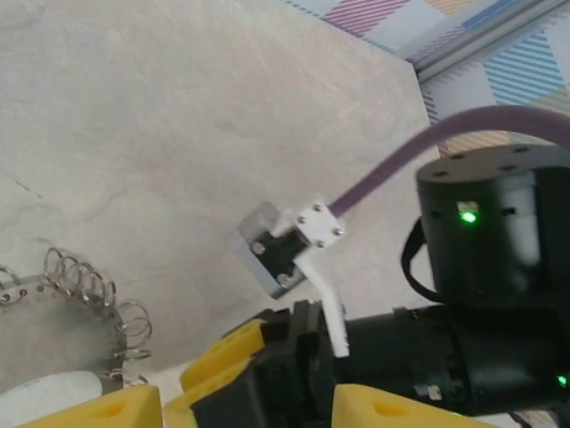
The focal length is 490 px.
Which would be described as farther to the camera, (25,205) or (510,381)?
(25,205)

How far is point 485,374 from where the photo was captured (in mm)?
196

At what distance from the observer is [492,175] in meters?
0.18

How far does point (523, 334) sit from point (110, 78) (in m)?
0.31

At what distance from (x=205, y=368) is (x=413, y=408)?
0.21 m

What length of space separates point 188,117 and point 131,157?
0.237 ft

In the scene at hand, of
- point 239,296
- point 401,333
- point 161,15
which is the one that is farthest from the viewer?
point 161,15

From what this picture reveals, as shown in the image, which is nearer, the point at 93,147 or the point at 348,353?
the point at 348,353

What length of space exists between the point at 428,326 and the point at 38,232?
0.728 feet

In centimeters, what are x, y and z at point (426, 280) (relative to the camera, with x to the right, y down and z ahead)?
(16.5, 7.9, 58.1)

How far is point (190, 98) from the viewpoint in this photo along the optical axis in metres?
0.41

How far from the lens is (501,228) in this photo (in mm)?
186

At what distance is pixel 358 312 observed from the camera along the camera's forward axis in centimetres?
47.5

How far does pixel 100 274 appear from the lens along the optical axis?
29.7 cm

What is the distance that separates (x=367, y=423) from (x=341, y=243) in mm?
419

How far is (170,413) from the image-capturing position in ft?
0.76

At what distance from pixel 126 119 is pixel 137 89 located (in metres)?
0.03

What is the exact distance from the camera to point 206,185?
0.39 metres

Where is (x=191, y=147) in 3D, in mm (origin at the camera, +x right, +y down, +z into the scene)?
(-76, -54, 389)

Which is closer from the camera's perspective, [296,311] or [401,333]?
[401,333]

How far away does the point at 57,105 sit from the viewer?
314 mm

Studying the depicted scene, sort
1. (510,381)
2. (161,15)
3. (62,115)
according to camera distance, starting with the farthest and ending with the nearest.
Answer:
(161,15)
(62,115)
(510,381)

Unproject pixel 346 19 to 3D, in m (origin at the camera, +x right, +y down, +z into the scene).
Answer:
(0.080, -0.258, 0.656)
